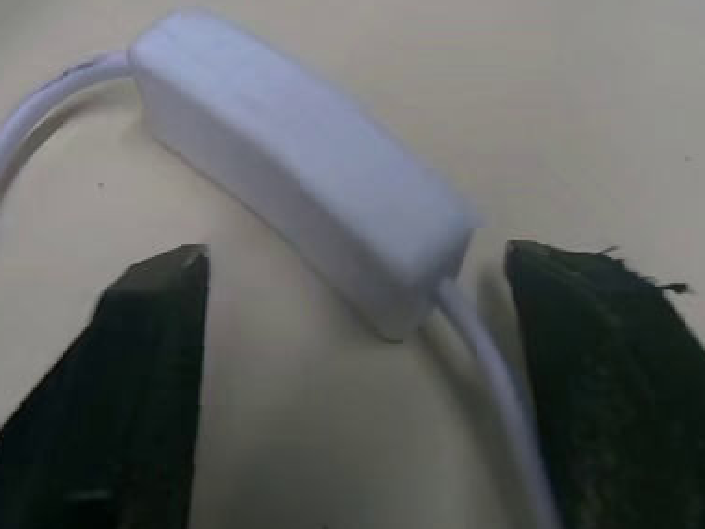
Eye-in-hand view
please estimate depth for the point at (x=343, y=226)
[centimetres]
It's 9.8 centimetres away.

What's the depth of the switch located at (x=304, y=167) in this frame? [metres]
0.099 metres from the camera.

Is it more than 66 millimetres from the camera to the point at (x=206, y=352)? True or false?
true

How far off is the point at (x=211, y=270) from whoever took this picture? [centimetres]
Close to 11.6 centimetres.

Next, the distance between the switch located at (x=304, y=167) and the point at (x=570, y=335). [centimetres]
The distance is about 4.0 centimetres.

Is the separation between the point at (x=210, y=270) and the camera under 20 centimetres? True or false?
true

